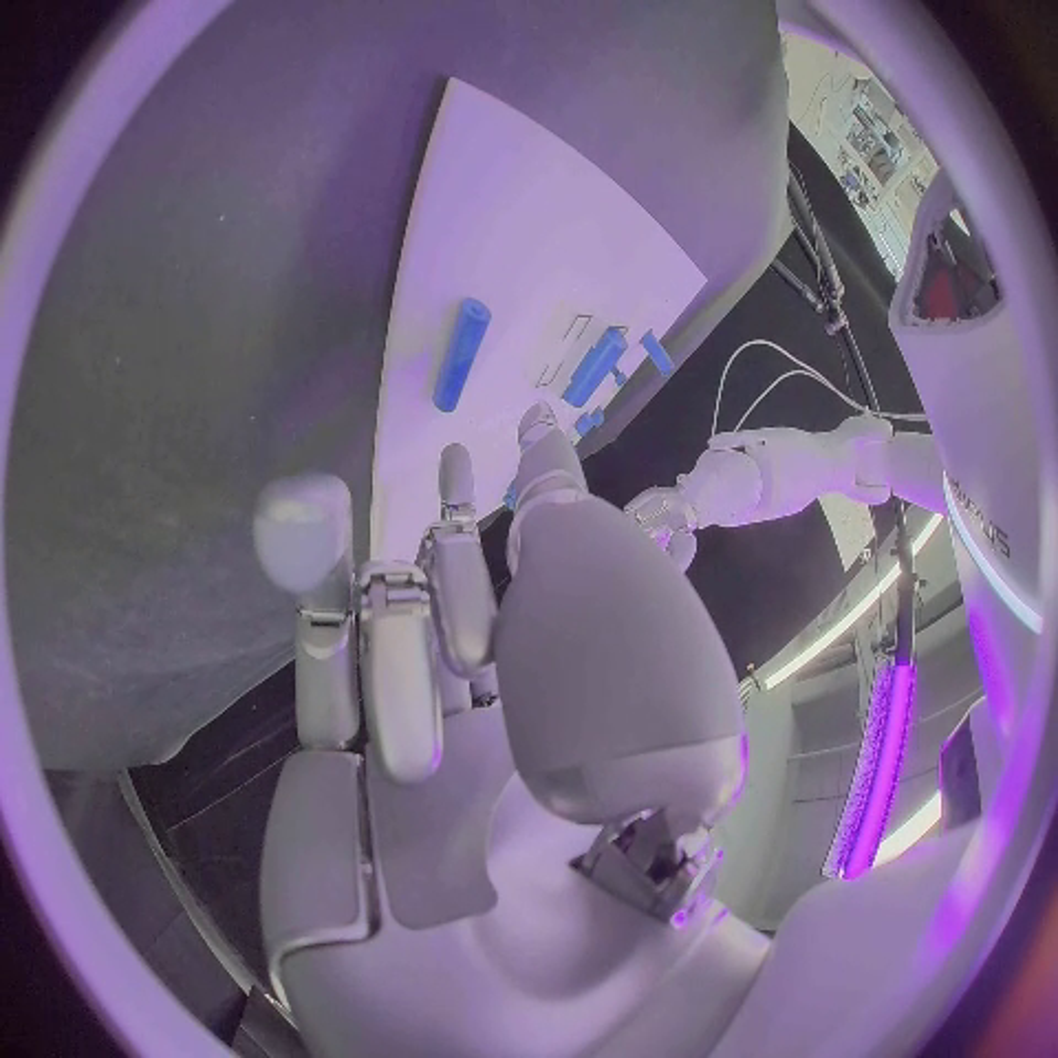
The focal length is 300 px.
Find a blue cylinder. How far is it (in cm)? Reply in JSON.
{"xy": [472, 320], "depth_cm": 11.4}
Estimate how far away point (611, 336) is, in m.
0.190
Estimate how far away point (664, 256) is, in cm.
18.5
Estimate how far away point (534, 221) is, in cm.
10.3
